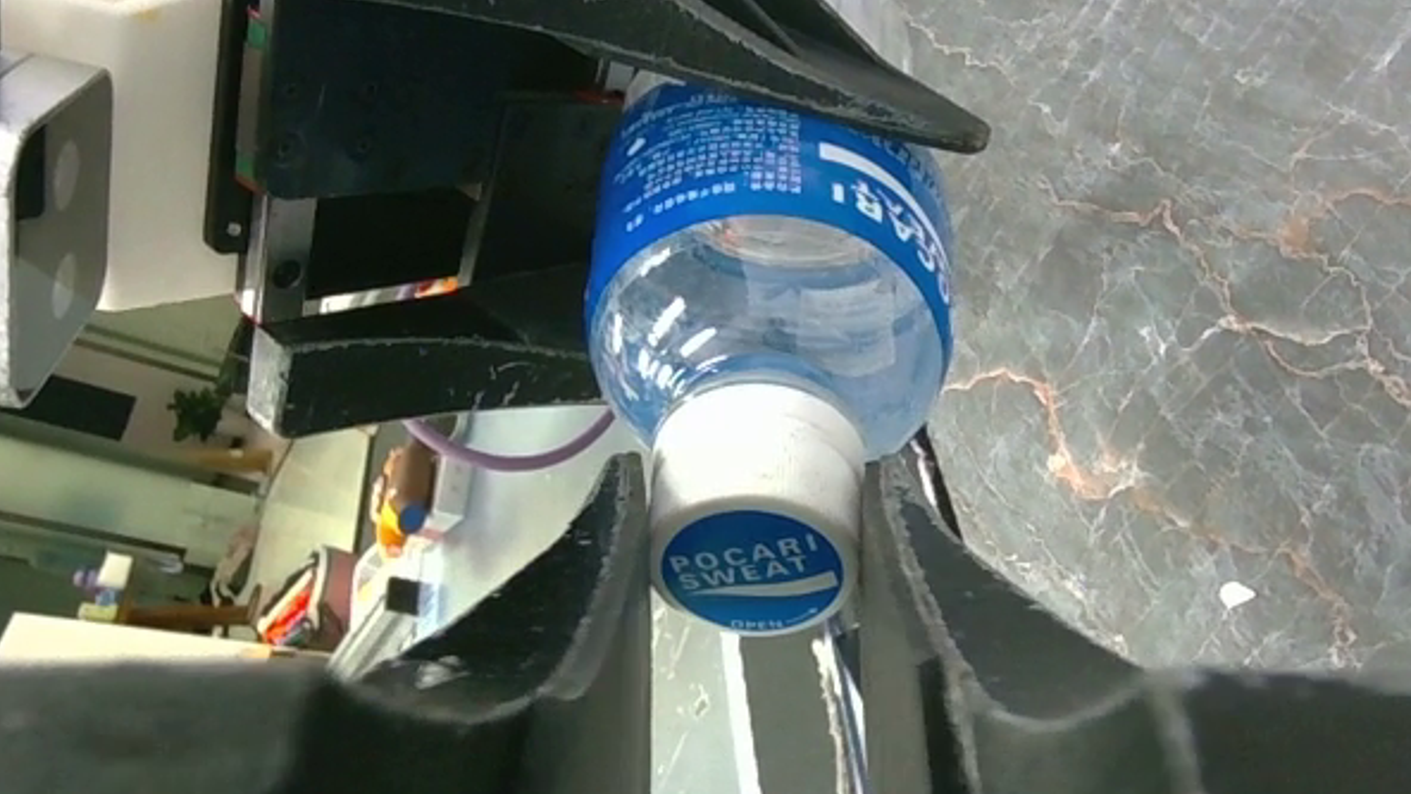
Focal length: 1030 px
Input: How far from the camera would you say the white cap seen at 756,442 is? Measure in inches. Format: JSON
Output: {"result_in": 5.3}
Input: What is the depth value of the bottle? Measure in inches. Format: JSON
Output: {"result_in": 6.4}
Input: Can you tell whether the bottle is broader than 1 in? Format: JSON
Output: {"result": true}
